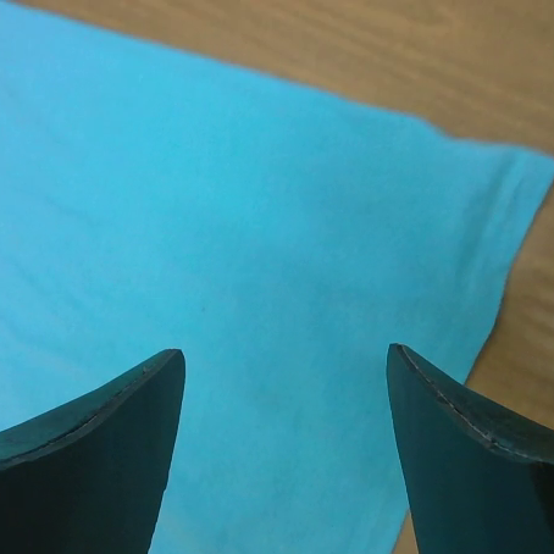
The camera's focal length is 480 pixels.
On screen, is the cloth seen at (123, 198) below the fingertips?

no

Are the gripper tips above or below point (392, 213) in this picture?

below

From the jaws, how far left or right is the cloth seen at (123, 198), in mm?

left by 101 mm

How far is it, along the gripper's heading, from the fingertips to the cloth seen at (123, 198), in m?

roughly 0.151 m

